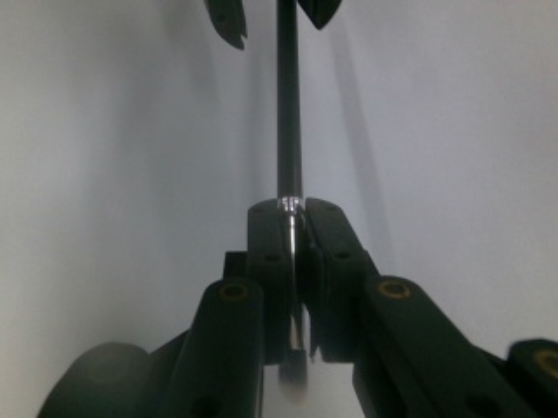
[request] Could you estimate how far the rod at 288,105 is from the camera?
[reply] ~9.3 cm
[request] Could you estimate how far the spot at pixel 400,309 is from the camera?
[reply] ~6.5 cm
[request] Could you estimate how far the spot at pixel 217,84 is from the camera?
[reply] ~17.2 cm
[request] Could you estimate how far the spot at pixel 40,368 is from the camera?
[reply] ~16.1 cm
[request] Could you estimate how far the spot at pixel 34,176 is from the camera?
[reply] ~16.9 cm
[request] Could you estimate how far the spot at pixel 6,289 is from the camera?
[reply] ~16.4 cm
